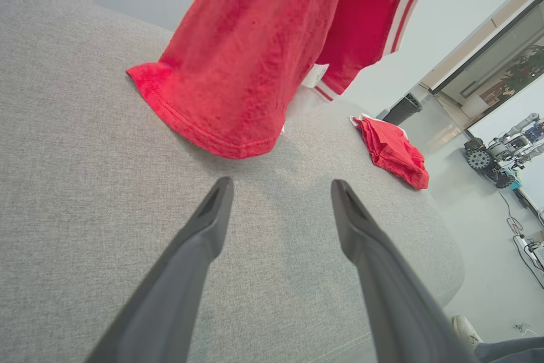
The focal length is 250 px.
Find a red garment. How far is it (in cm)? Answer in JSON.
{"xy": [397, 157], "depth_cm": 46.0}
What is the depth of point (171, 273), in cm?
6.3
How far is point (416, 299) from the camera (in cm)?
5.7
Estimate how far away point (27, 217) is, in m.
0.15
